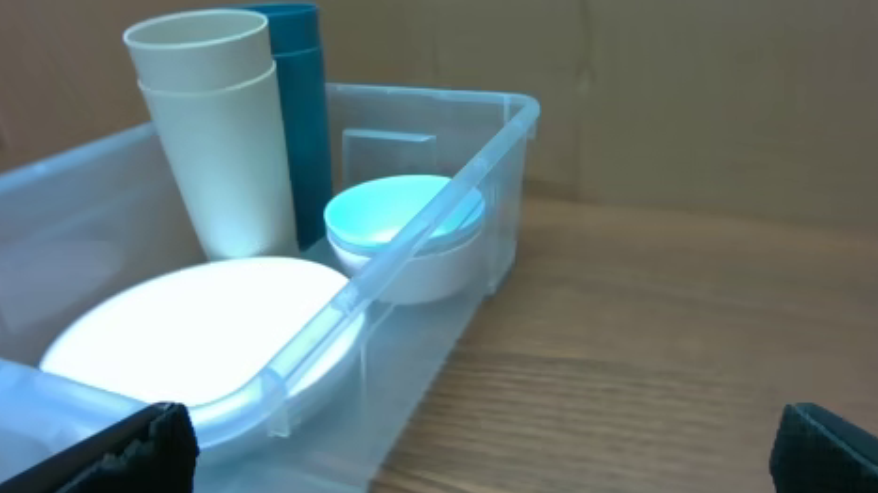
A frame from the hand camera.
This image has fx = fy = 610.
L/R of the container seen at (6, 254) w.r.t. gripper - Left
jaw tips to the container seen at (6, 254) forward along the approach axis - 0.24 m
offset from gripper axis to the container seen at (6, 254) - 0.28 m to the left; 0.10 m down
